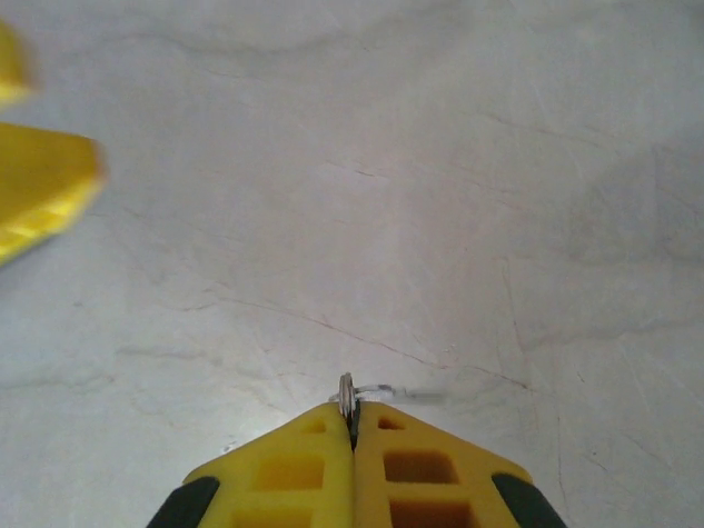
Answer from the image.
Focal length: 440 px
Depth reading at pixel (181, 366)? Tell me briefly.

0.250 m.

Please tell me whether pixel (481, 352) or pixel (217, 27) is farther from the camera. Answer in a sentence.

I think pixel (217, 27).

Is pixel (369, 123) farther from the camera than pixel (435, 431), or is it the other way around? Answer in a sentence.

That's pixel (369, 123).

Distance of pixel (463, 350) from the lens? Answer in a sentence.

That's 0.204 m.

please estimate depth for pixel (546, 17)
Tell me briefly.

About 0.201 m.

